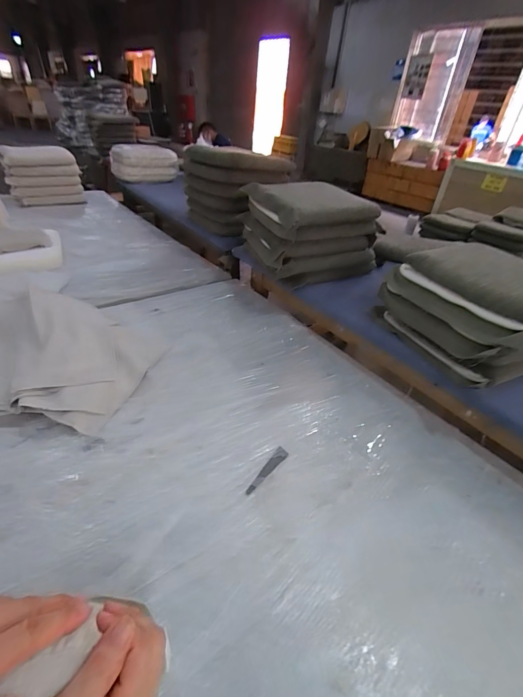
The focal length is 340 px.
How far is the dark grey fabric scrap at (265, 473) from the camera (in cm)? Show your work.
Edge pixels: (285, 450), (245, 491)
True size ≈ 14.1 cm
Size in pixels = sqrt((285 - 245)^2 + (491 - 450)^2) = 57 px
Depth = focal length * true size / size in pixels = 340 * 14.1 / 57 = 84.1 cm
